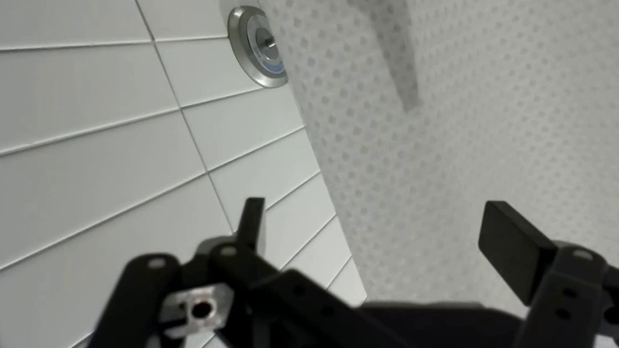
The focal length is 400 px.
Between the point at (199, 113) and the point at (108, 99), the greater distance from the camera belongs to the point at (199, 113).
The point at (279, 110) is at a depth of 21.8 inches.
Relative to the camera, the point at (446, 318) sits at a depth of 3.7 inches.
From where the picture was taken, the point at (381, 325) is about 3.2 inches away.
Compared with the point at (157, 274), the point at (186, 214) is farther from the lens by 11.2 inches.
